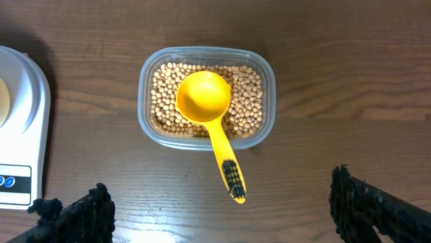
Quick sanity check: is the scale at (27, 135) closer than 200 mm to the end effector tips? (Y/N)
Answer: N
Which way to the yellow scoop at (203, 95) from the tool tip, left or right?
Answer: Left
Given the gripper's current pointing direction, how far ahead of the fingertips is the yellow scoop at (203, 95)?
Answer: Approx. 18.5 cm
